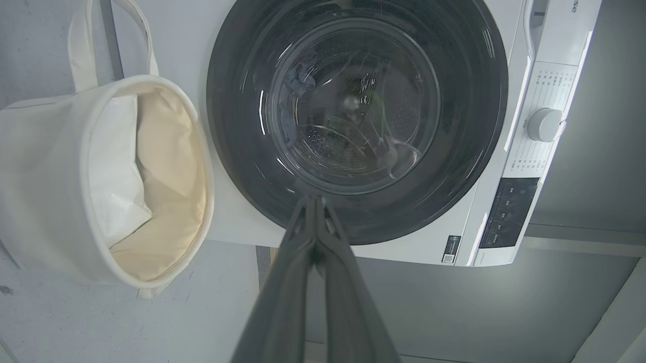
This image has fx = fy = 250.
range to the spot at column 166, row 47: 46cm.
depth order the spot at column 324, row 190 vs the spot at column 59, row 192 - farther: The spot at column 324, row 190.
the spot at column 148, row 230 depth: 49cm.
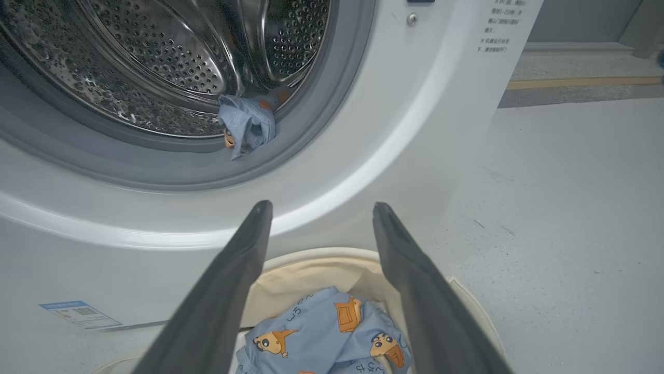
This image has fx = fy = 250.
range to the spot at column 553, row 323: 50cm.
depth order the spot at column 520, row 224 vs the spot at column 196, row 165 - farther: The spot at column 520, row 224.
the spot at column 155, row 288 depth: 38cm.
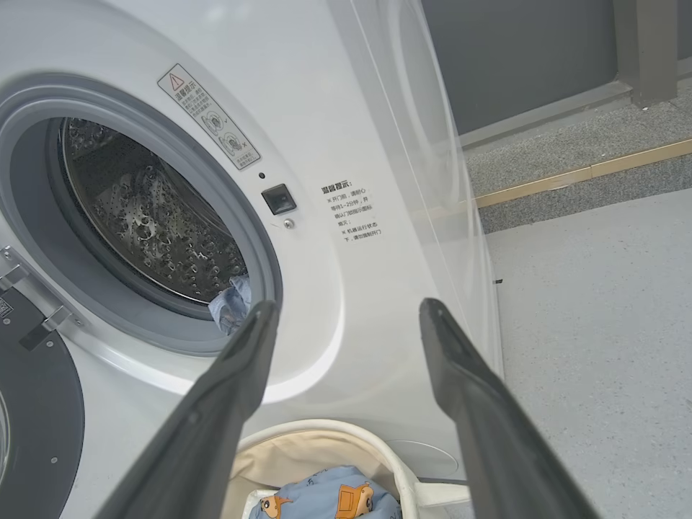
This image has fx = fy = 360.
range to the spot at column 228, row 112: 27cm.
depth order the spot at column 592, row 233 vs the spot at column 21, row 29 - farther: The spot at column 592, row 233.
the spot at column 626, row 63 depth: 101cm.
